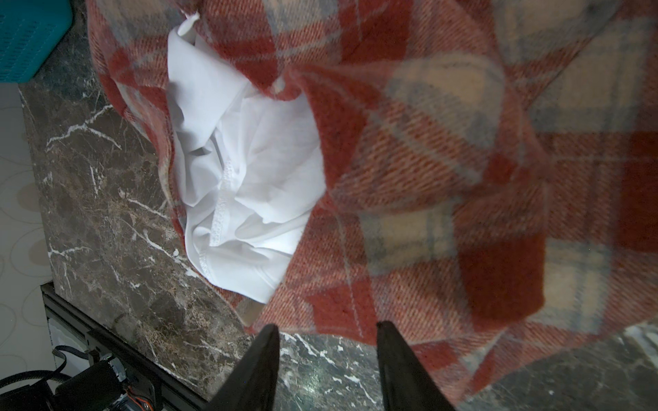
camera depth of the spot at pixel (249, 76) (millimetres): 147
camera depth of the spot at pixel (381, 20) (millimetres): 119
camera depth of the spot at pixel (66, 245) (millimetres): 408
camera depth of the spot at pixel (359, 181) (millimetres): 76
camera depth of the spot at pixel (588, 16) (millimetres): 106
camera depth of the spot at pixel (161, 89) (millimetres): 154
